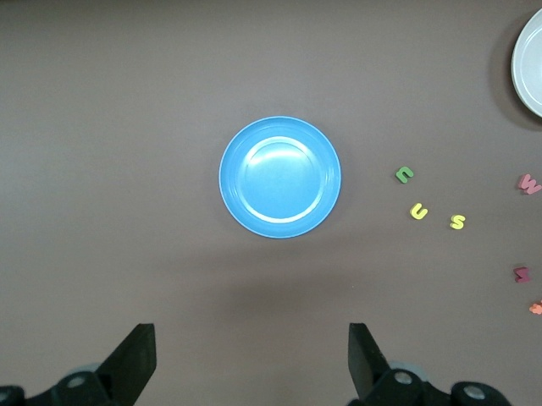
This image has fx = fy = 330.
Query: Could you estimate how far the blue plate at [279, 177] is from the camera?
Result: 21.6 inches.
Query: To pick up the blue plate at [279, 177], how wide is it across?
Result: 7.8 inches.
